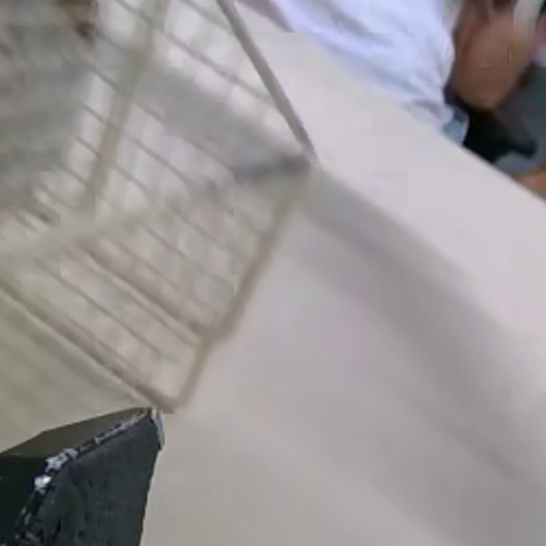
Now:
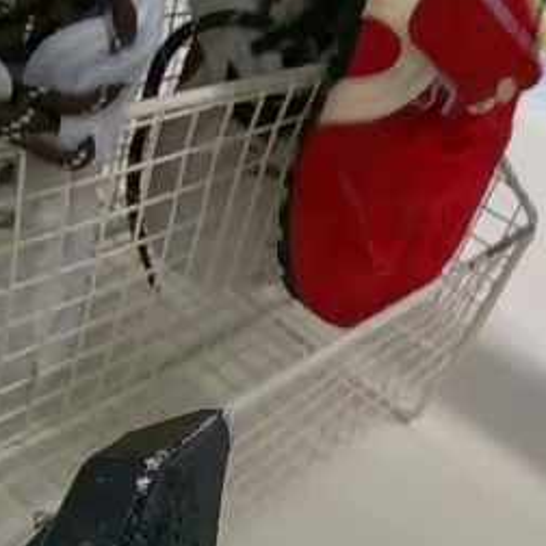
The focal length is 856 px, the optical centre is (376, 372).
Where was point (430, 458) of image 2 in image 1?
[198, 447]
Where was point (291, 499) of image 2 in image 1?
out of view
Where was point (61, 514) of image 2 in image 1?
on the gripper
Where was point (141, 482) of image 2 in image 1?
on the gripper
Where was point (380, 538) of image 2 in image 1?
out of view
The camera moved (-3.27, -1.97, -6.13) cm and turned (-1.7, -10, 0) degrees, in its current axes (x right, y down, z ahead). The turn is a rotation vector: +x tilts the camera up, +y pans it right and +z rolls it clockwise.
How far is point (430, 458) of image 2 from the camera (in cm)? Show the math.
Match in image 1: (198, 447)
Lens distortion: small
With the camera's turn undone = (198, 447) rotated by (1.7, 10, 0) degrees = (350, 420)
Shift in x = 350 − 430 = -80 px
Pixels from centre = 350 − 376 = -26 px
Depth = (focal length × move right − pixels from centre × move ahead) ÷ shift = (856 × (-3.27) − (-26) × (-6.13)) ÷ (-80) = (-2799.12 − 159.38) ÷ (-80) = -2958.5 ÷ (-80) = 37.0 cm
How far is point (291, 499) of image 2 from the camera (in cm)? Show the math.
Match in image 1: out of view, so can't triangulate
Depth by eye ≈ 32.5 cm
